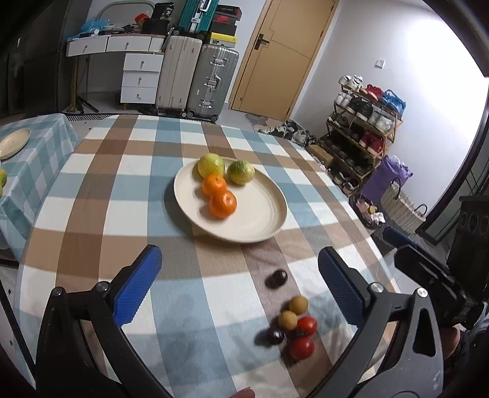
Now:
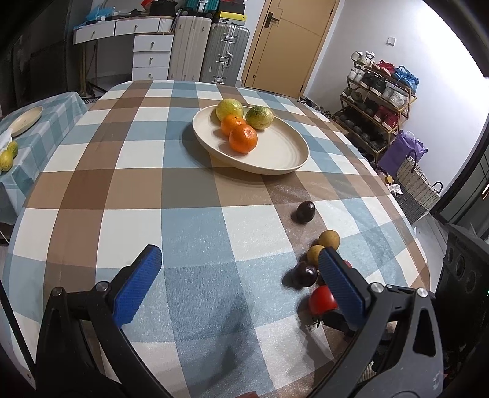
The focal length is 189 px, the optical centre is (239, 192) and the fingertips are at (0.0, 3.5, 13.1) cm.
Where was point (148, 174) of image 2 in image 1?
[135, 242]
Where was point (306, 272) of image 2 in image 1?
[274, 335]
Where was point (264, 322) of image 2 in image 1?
[239, 372]
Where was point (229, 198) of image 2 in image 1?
[209, 268]
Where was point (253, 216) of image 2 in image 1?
[230, 285]
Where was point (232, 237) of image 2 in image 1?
[211, 306]
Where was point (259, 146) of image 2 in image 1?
[239, 208]
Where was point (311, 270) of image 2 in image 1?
[279, 333]
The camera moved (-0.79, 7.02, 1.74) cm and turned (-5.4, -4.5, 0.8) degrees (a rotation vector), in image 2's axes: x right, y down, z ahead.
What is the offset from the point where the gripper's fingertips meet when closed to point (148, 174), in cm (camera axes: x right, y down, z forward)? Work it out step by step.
In image 1: (135, 242)
Lens distortion: too large to triangulate
Estimated depth: about 21.4 cm
Right of the camera: about -11.3 cm
Down from the camera: about -2.2 cm
From the fingertips = (right, down, depth) - fingertips = (-11.3, -2.2, 21.4) - (0.0, 3.5, 13.1) = (-11.3, -5.7, 8.3) cm
Between the fingers? no
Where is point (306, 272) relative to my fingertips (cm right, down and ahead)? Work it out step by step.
In image 1: (274, 335)
Lens distortion: too large to triangulate
Estimated depth: about 15.5 cm
Right of the camera: about 6.1 cm
Down from the camera: about 7.4 cm
From the fingertips = (right, down, depth) - fingertips = (6.1, 7.4, 15.5) - (0.0, 3.5, 13.1) = (6.1, 3.9, 2.4) cm
Between the fingers? no
